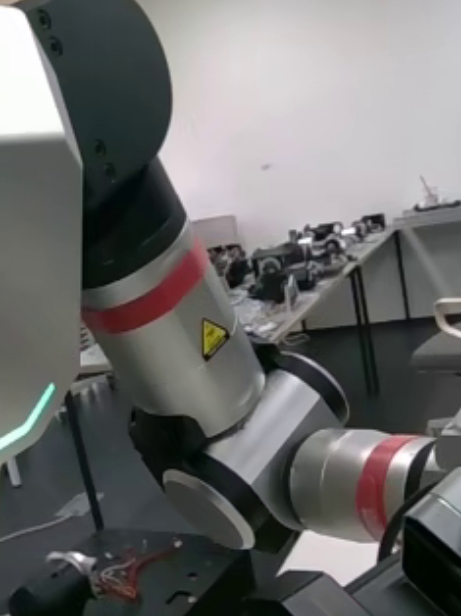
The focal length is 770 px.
The estimated depth of the spot at <456, 585> from the camera is 0.20 m.
The estimated depth of the spot at <363, 322> from the camera is 4.20 m.
The estimated depth of the spot at <361, 10> from the camera is 4.71 m.
The estimated depth of the spot at <208, 591> from the camera is 1.99 m.
The estimated depth of the spot at <436, 271> from the camera is 4.78 m.
The estimated depth of the spot at <271, 281> from the camera is 3.03 m.
The segment joining the spot at <201, 106> and the spot at <271, 281> has a length of 2.54 m.
